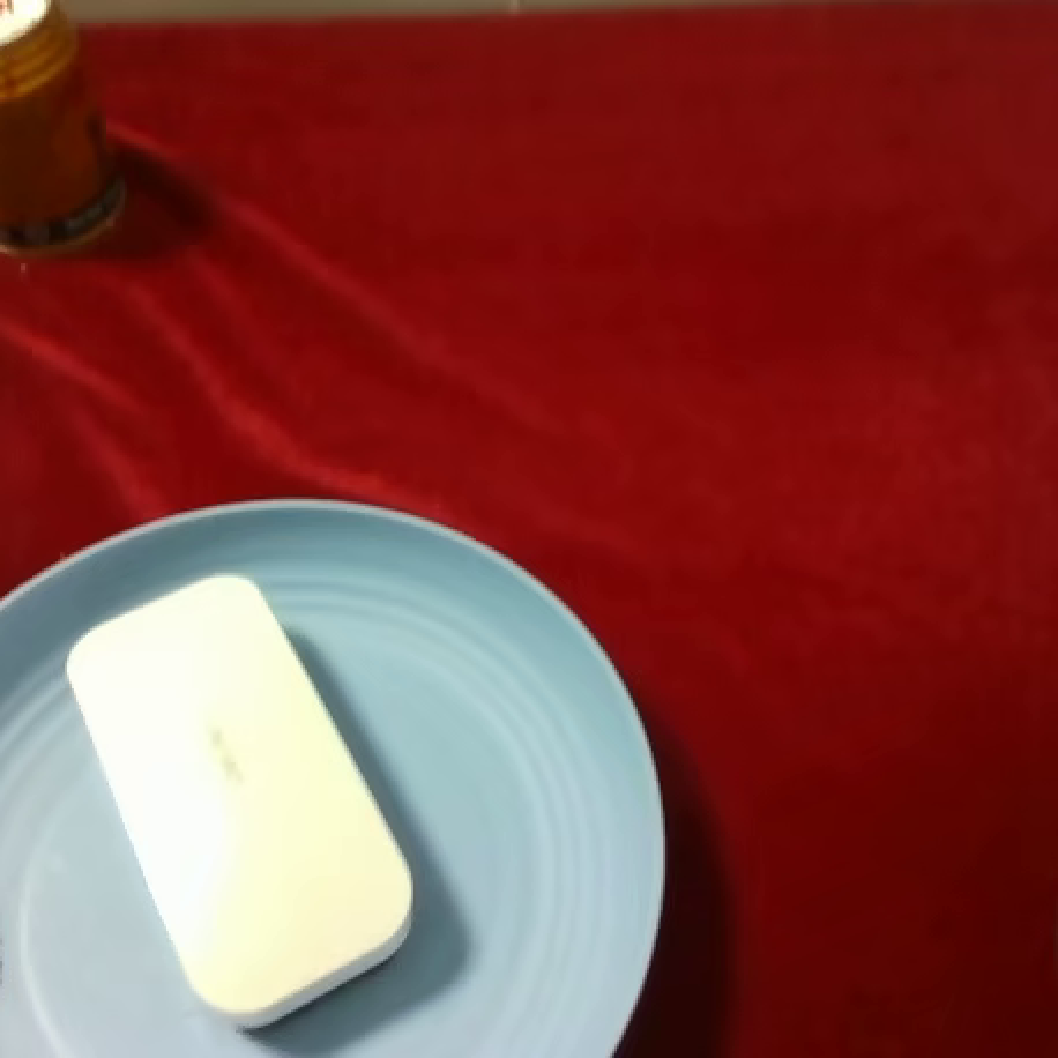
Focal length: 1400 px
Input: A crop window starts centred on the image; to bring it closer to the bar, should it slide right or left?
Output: left
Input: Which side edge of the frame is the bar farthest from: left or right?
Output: right
